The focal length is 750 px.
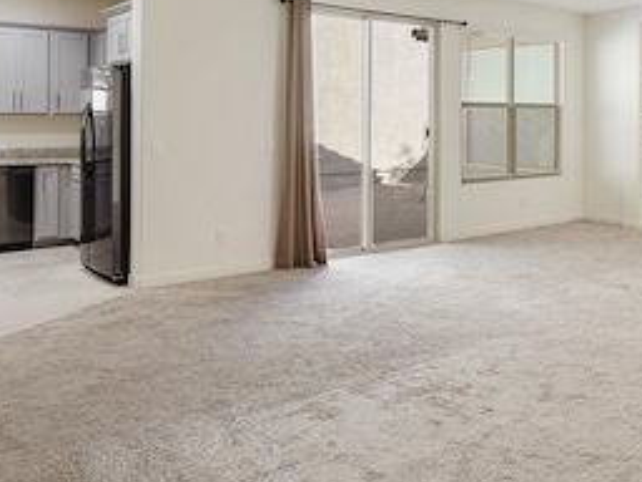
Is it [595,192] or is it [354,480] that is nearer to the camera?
[354,480]

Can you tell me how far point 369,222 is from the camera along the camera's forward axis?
7283 millimetres

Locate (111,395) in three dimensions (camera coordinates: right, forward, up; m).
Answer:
(-0.93, 3.88, -0.69)

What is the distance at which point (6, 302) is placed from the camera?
587 centimetres

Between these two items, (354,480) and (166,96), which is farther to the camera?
(166,96)

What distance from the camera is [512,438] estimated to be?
10.1 feet

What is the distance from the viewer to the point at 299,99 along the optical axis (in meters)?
6.49

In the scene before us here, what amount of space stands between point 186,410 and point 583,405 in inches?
69.9

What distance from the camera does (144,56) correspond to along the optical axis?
5.89 m

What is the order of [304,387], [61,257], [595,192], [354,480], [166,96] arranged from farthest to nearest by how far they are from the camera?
[595,192]
[61,257]
[166,96]
[304,387]
[354,480]

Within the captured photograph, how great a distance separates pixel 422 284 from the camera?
5.93 metres

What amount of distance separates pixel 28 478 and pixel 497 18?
661 cm

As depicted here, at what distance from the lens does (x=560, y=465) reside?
9.26ft

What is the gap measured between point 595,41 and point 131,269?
6070mm

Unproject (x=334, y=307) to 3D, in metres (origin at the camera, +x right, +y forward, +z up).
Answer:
(0.13, 5.35, -0.44)

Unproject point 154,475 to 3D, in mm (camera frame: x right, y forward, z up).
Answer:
(-568, 3021, -826)

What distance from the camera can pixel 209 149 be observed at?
6.30 metres

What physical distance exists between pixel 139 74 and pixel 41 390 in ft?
9.04

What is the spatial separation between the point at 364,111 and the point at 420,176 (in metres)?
1.35

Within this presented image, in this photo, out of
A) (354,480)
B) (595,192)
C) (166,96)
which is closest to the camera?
(354,480)

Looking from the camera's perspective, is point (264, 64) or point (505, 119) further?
point (505, 119)

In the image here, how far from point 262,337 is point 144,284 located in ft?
5.65

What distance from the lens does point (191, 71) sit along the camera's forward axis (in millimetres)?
6121
